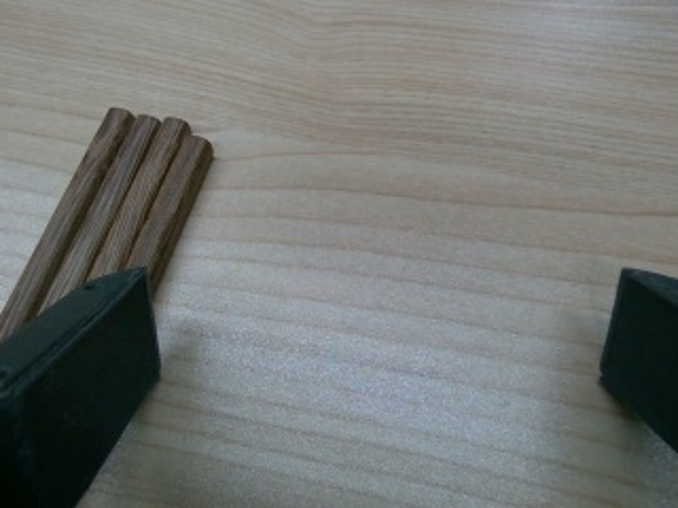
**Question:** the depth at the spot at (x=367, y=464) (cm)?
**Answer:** about 8.8 centimetres

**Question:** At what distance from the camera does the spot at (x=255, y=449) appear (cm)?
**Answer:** about 9.0 centimetres

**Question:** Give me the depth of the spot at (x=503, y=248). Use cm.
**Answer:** about 10.9 centimetres

